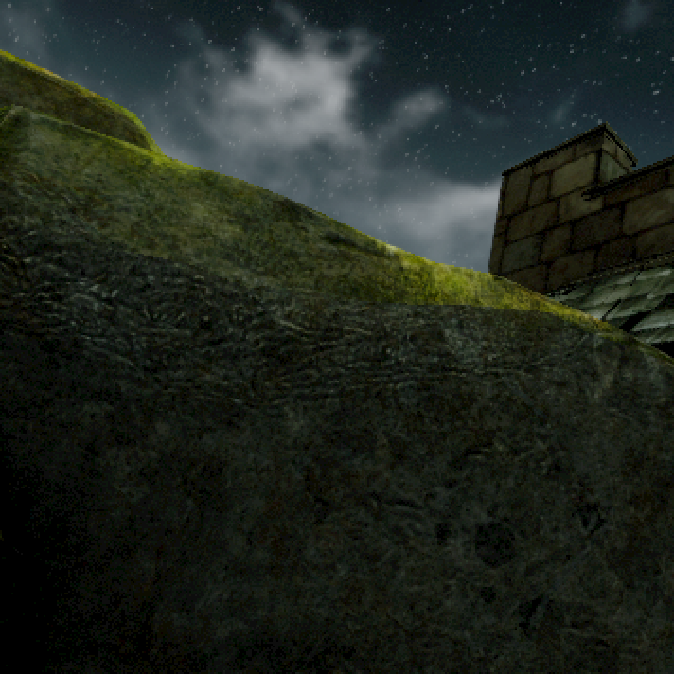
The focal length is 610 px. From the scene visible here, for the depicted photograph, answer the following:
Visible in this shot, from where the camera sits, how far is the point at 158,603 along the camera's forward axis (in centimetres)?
258

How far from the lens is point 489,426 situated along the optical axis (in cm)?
309

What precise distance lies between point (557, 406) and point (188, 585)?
2024 mm

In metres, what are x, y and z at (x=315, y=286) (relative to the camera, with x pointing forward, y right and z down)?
(3.05, -0.12, -0.24)

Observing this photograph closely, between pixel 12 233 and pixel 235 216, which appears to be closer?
pixel 12 233

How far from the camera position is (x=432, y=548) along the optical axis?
9.50ft

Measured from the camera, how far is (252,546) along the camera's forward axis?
8.89 feet

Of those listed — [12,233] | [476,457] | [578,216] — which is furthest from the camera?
[578,216]

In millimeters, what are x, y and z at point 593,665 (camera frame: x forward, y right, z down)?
(2955, 1225, 1593)

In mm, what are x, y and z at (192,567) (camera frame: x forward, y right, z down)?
(2634, -668, 1059)

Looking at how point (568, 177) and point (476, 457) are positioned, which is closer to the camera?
point (476, 457)

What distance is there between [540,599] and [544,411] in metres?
0.91

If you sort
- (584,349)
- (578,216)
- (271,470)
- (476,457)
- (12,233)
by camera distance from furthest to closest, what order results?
(578,216) → (584,349) → (476,457) → (271,470) → (12,233)

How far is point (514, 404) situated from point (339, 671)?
1.55m

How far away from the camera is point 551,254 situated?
7.23m

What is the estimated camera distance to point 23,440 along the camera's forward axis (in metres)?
2.43

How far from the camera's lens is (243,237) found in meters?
3.04

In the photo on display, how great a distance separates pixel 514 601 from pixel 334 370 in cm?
140

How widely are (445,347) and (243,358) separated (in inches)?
40.4

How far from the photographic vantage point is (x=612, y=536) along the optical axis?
311 centimetres

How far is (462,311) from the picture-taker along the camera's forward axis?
3234 mm

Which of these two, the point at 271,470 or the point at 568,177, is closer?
the point at 271,470

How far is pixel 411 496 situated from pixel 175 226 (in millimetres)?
1723
